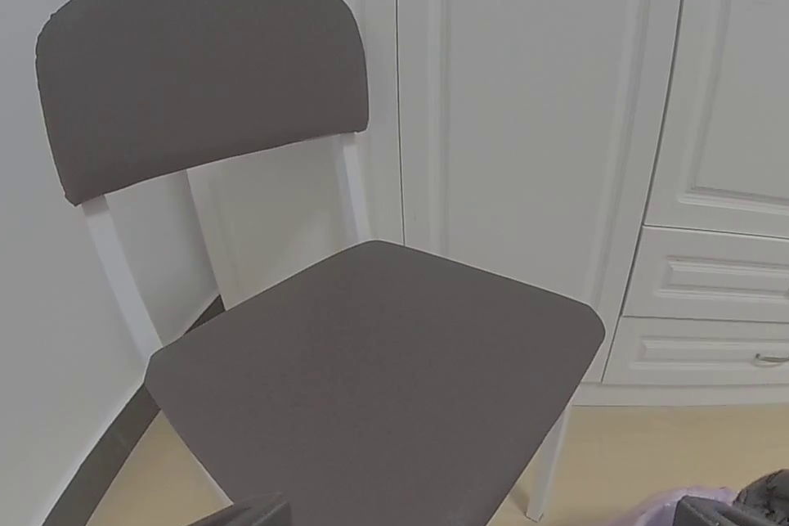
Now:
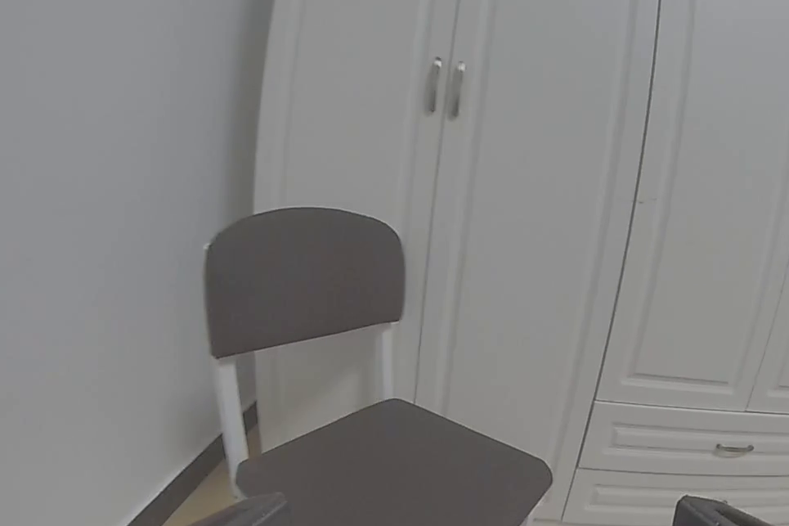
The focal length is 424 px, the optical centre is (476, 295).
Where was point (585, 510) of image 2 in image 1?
[632, 369]
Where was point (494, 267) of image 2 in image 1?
[494, 43]
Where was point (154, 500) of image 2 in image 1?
[122, 415]
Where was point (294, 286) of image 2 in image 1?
[185, 79]
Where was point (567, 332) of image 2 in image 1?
[604, 131]
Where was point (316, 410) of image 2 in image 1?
[286, 274]
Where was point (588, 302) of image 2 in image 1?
[631, 86]
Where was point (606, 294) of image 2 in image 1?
[655, 74]
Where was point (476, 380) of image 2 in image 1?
[484, 208]
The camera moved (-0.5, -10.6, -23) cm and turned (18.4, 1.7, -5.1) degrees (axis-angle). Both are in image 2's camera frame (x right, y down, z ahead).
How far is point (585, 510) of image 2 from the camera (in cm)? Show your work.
Match in image 1: (632, 369)
Lens distortion: too large to triangulate
Depth by eye ~ 100.1 cm
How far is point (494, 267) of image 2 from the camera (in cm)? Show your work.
Match in image 1: (494, 43)
Lens distortion: too large to triangulate
Depth by eye ~ 85.9 cm
